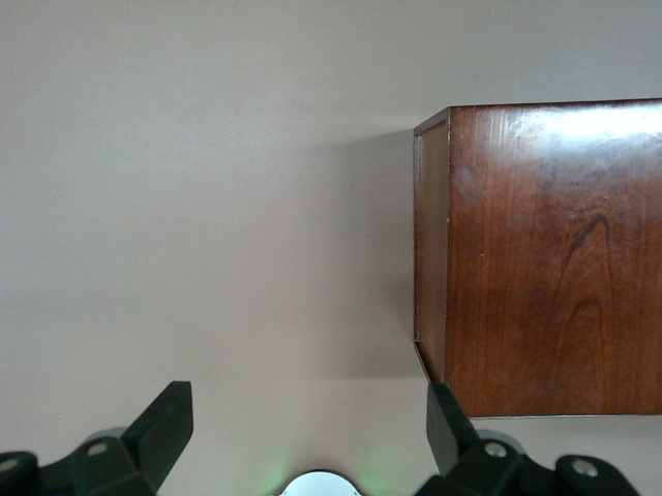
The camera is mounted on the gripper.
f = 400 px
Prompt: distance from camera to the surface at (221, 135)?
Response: It's roughly 61.0cm from the lens.

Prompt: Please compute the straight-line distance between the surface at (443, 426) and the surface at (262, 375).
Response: Close to 60.2cm.

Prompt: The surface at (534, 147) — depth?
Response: Looks like 39.8cm.

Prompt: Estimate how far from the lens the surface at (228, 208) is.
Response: Approximately 63.2cm.

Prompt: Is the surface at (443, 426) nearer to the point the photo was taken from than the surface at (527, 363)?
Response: yep

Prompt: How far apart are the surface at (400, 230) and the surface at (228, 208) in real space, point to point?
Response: Close to 27.4cm.

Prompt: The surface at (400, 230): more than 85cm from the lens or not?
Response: nope

